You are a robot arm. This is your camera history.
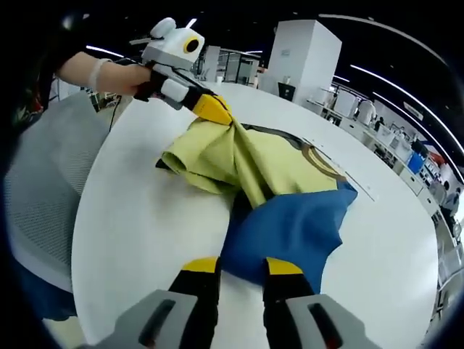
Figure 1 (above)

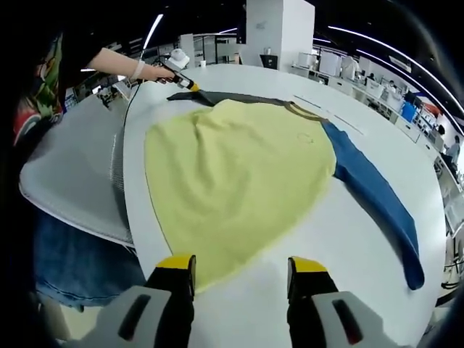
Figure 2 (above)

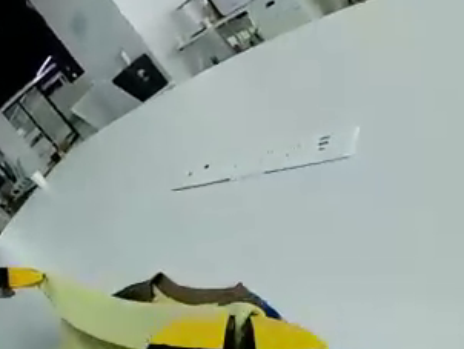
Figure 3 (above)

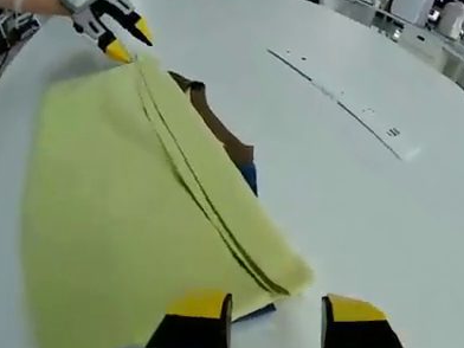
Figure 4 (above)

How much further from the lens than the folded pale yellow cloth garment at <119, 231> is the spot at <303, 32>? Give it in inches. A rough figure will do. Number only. 14
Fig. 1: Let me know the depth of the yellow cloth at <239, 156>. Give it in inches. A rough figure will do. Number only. 7
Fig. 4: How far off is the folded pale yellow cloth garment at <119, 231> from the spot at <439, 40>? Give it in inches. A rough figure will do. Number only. 90
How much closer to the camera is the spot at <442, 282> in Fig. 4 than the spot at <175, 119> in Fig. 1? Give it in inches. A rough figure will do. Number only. 10
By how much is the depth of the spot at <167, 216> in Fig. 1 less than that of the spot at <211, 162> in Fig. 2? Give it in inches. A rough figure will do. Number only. 2
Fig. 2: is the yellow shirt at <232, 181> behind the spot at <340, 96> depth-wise no
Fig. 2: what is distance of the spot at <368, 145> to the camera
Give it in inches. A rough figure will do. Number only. 11
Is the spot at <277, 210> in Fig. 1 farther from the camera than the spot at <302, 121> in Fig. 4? no
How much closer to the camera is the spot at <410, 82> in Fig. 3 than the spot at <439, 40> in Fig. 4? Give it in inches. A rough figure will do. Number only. 35
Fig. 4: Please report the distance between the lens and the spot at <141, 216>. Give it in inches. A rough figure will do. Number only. 7
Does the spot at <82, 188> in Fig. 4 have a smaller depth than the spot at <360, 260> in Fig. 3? yes
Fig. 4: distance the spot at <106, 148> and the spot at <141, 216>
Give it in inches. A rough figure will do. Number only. 3
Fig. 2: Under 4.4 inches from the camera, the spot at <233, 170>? no
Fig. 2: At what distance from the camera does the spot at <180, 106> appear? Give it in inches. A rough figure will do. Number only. 16
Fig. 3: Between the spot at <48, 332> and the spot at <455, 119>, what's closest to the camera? spot at <455, 119>
